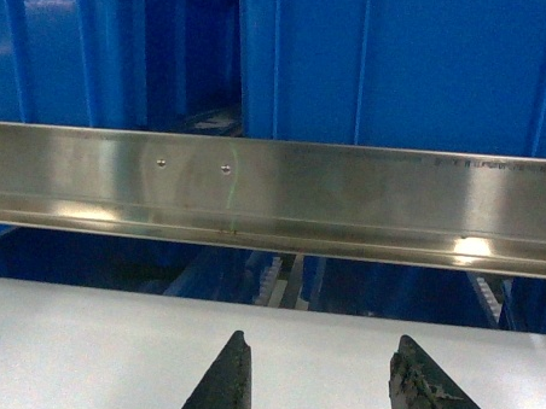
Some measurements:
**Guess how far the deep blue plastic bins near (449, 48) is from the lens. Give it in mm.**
361 mm

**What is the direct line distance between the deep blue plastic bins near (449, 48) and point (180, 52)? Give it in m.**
0.279 m

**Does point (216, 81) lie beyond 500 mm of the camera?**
yes

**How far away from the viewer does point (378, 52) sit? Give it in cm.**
36.8 cm

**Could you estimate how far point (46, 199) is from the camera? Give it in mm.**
454 mm

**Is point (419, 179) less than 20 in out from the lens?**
yes

